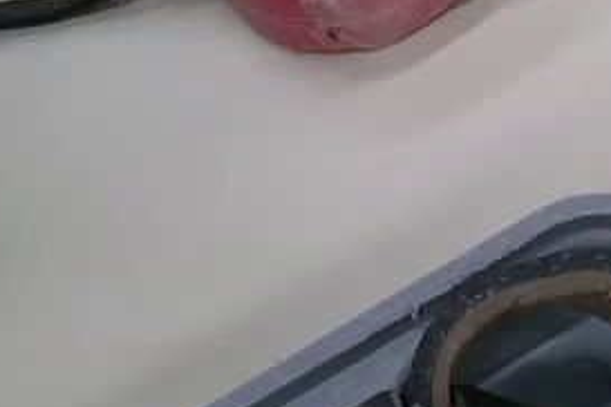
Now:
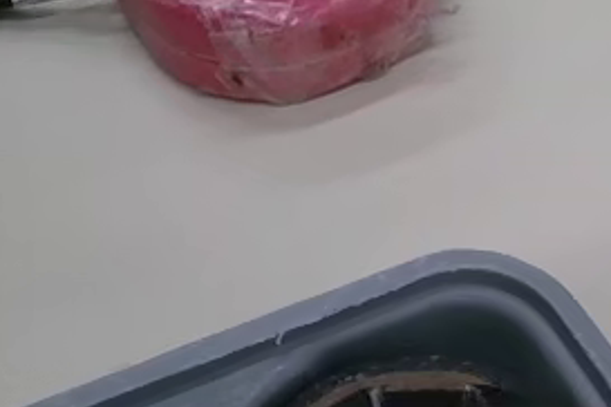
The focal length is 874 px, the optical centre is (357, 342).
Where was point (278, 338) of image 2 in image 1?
[414, 313]
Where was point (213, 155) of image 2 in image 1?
[322, 113]
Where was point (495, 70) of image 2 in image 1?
out of view
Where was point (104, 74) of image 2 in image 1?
[205, 48]
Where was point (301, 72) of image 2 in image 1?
[392, 15]
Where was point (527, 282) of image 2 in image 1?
out of view
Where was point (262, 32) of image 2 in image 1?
out of view
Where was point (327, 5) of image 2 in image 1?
out of view
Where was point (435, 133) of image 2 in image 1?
[536, 49]
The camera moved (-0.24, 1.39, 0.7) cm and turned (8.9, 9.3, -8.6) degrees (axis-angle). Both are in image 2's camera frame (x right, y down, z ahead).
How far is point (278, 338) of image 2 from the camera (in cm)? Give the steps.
In image 1: (414, 313)
Lens distortion: small
Without the rotation = (414, 313) rotated by (-8.9, -9.3, 8.6) degrees = (265, 447)
Parallax in y = 447 - 338 = 109 px
Pixels from centre = 447 - 342 = 105 px
Depth = (focal length × move down - pixels from centre × move ahead) / parallax = (874 × 1.39 - 105 × 0.7) / 109 = (1214.86 - 73.5) / 109 = 1141.36 / 109 = 10.5 cm
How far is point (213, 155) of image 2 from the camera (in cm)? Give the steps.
In image 1: (322, 113)
Lens distortion: small
Without the rotation = (322, 113) rotated by (-8.9, -9.3, 8.6) degrees = (206, 238)
Parallax in y = 238 - 155 = 83 px
Pixels from centre = 238 - 342 = -104 px
Depth = (focal length × move down - pixels from centre × move ahead) / parallax = (874 × 1.39 - (-104) × 0.7) / 83 = (1214.86 - (-72.8)) / 83 = 1287.66 / 83 = 15.5 cm
